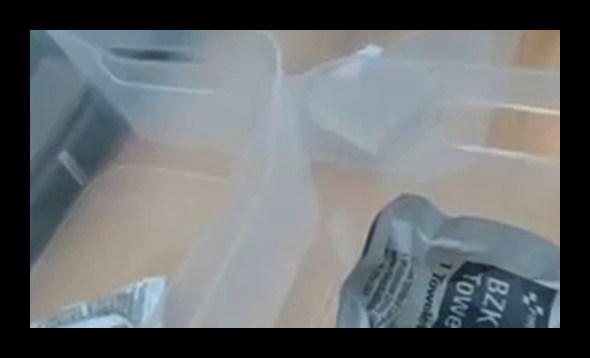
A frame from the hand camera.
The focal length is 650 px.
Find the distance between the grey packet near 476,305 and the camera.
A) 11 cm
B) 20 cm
A
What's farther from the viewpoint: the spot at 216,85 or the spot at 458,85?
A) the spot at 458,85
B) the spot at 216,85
B
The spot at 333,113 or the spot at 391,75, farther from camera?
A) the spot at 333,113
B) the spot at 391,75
A
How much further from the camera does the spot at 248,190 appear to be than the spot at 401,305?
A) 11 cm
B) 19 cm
B
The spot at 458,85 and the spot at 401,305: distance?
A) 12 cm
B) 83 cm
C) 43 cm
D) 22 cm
A
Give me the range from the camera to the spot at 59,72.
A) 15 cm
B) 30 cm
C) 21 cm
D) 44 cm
B
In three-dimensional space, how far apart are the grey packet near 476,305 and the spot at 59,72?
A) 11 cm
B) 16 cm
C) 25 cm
C
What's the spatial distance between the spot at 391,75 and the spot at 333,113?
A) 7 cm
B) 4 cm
B
